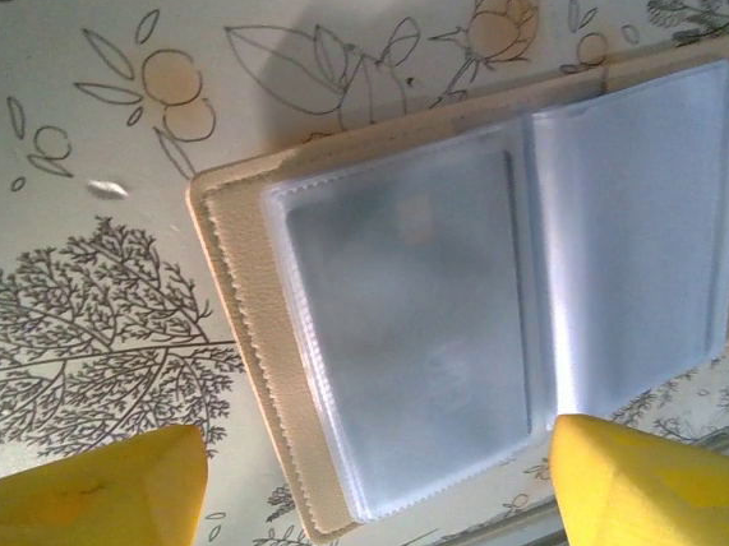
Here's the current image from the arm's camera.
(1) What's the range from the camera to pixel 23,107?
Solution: That's 8.7 cm.
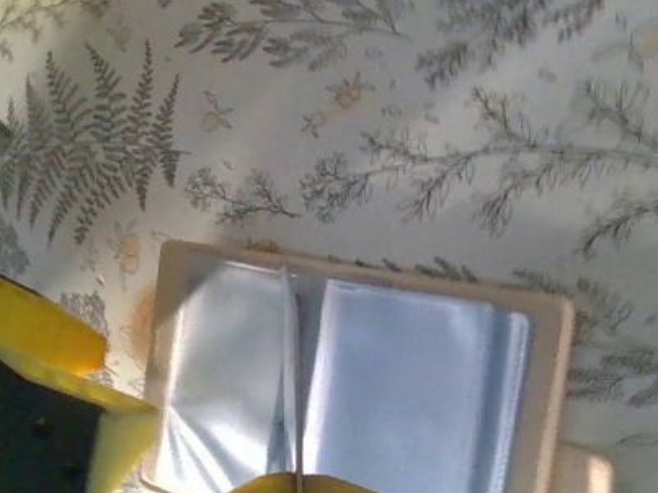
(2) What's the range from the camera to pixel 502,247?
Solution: That's 20.1 cm.
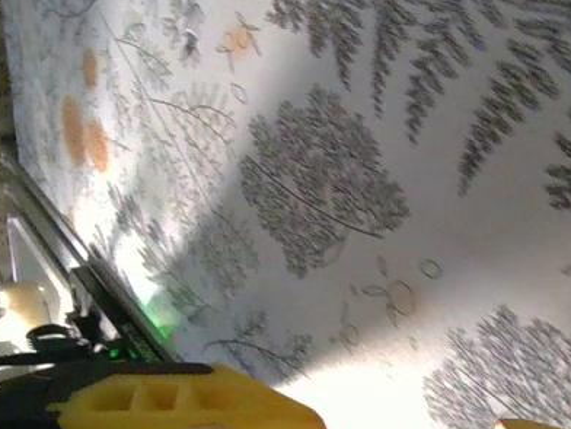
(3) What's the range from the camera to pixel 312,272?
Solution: That's 17.3 cm.
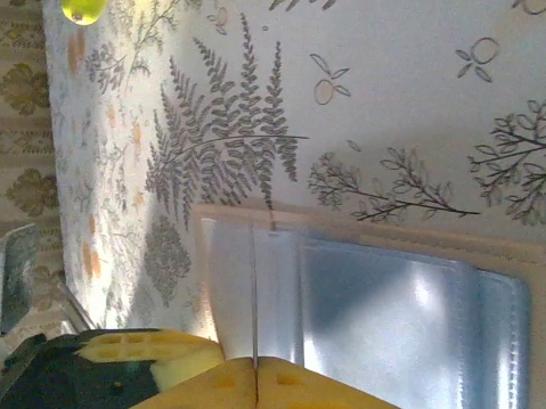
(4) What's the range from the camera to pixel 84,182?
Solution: That's 42.6 cm.
